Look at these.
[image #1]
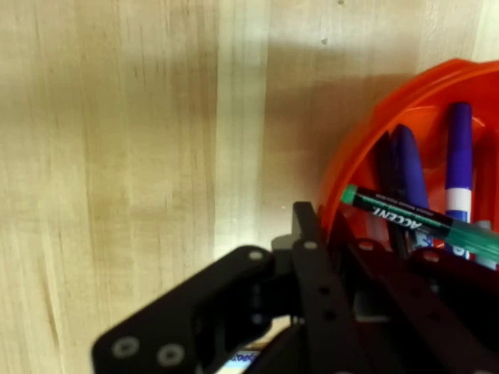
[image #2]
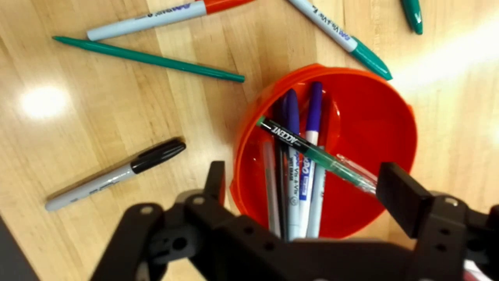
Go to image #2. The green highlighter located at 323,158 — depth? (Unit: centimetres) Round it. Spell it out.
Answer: twenty-two centimetres
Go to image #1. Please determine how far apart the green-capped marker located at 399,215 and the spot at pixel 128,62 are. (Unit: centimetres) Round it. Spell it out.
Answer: sixteen centimetres
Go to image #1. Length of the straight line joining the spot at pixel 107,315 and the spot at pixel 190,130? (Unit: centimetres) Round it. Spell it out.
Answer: fourteen centimetres
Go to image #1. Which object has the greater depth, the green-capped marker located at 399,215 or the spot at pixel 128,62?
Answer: the spot at pixel 128,62
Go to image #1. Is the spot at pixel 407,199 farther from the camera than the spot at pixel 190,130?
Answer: no
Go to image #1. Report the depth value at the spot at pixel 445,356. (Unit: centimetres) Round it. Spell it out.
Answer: seven centimetres
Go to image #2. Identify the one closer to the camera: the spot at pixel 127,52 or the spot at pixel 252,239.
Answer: the spot at pixel 252,239
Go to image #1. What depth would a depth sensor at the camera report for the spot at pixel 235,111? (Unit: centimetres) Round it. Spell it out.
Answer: twenty-one centimetres
